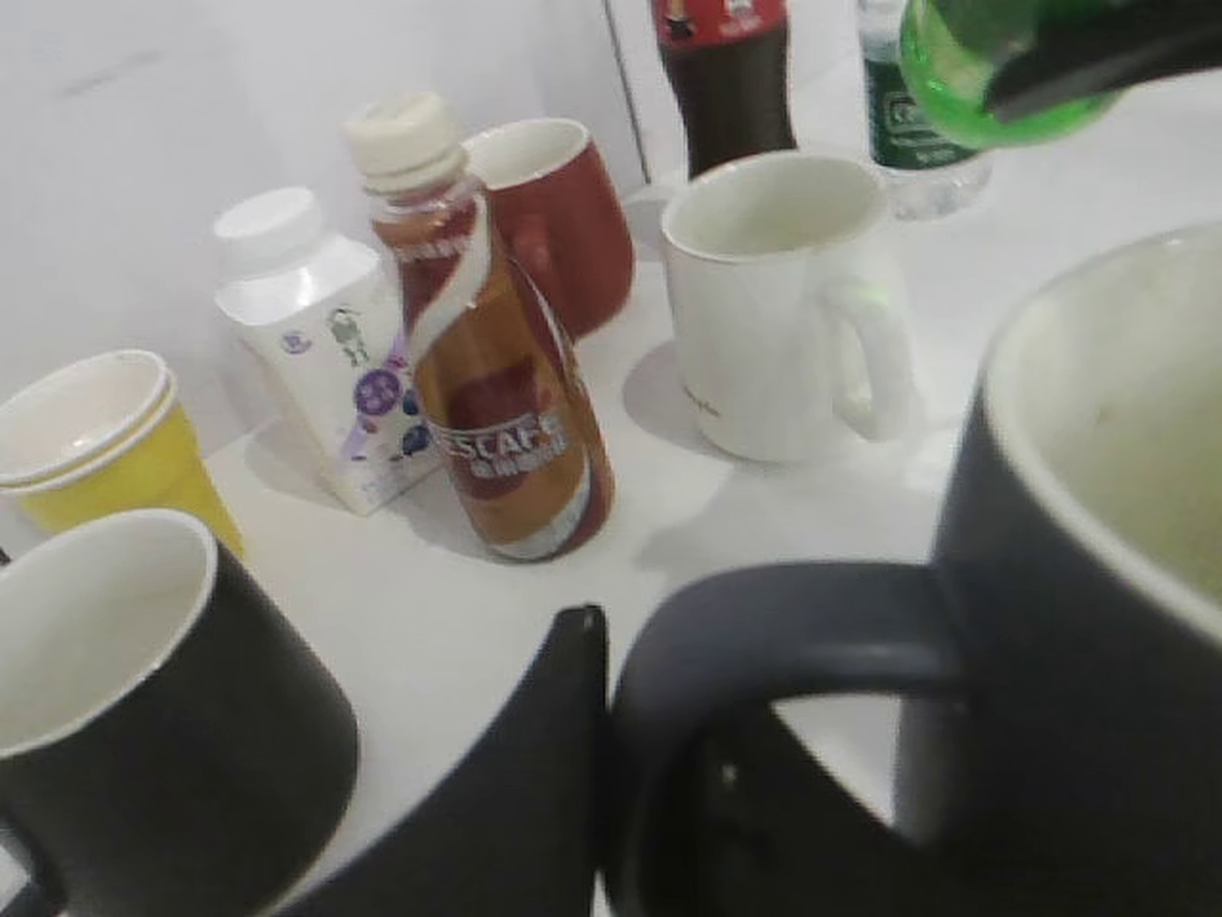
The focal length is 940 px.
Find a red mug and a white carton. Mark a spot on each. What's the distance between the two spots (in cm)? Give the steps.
Red mug: at (556, 211), depth ≈ 43.1 cm
White carton: at (316, 344), depth ≈ 35.3 cm
Gap in the image plane ≈ 10.9 cm
Depth gap = 43.1 − 35.3 = 7.8 cm
Straight-line distance = √(gap in the image plane² + depth gap²) = √(10.9² + 7.8²) = 13.4 cm
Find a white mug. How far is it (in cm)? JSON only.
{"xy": [783, 306], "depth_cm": 31.6}
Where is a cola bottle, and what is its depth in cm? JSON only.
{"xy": [726, 77], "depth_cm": 42.7}
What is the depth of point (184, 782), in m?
0.232
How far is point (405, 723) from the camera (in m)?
0.302
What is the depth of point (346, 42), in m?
0.443
